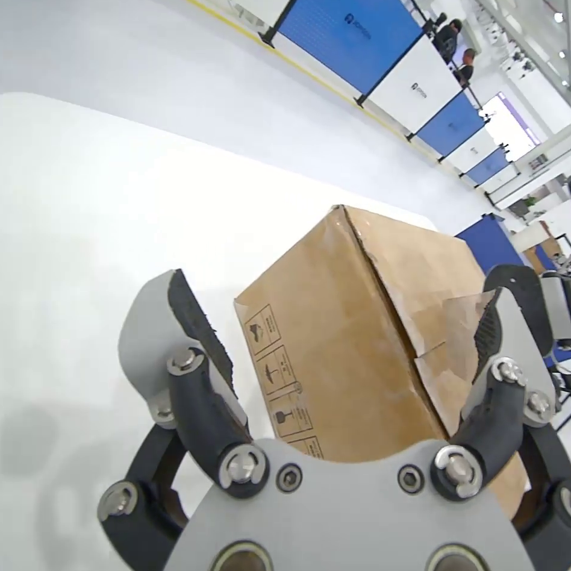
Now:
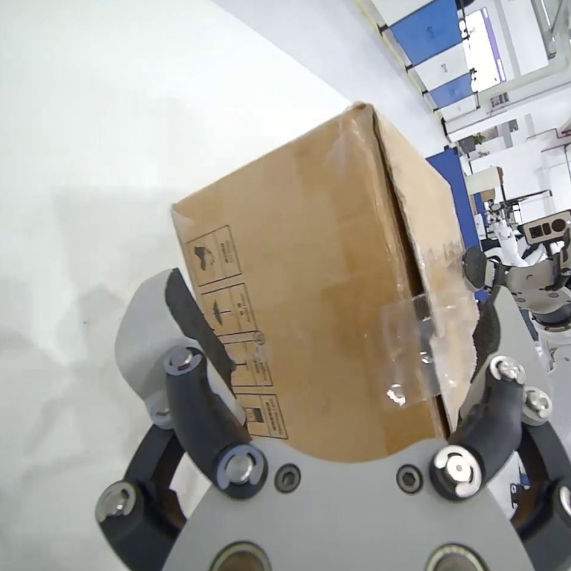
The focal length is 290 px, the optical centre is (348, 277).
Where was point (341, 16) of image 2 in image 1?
[372, 138]
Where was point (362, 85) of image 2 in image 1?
[398, 185]
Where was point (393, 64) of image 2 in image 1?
[425, 160]
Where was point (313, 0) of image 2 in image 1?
[348, 133]
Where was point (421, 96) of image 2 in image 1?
[459, 179]
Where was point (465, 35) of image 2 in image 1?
[487, 119]
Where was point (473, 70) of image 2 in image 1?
[503, 145]
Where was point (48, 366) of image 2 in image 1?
[146, 414]
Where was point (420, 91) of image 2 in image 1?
[457, 175]
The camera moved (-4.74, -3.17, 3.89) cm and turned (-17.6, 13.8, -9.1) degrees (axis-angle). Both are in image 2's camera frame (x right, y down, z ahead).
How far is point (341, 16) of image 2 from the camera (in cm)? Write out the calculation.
In image 1: (372, 138)
Lens distortion: too large to triangulate
Estimated depth ≈ 263.1 cm
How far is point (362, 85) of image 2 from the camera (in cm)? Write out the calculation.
In image 1: (398, 185)
Lens distortion: small
Corrected for the turn = (398, 185) rotated by (17.6, -13.8, 9.1) degrees = (353, 81)
Parallax in x = 353 - 362 = -9 px, too small to triangulate
Estimated depth ≈ 274.9 cm
